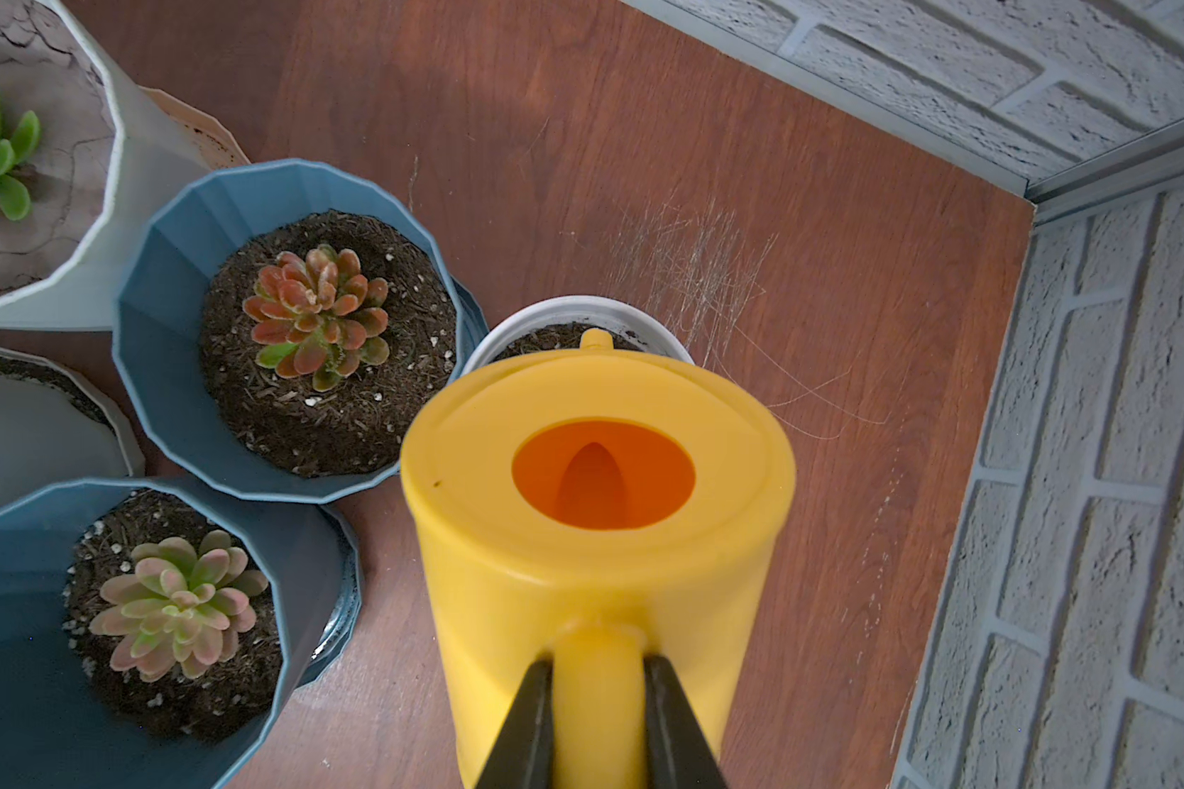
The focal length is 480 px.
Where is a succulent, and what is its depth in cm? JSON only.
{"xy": [181, 613], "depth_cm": 21.5}
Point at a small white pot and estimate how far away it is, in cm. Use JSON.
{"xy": [44, 445], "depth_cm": 24.2}
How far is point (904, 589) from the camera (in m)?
0.41
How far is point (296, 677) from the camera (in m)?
0.21
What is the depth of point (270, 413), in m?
0.23
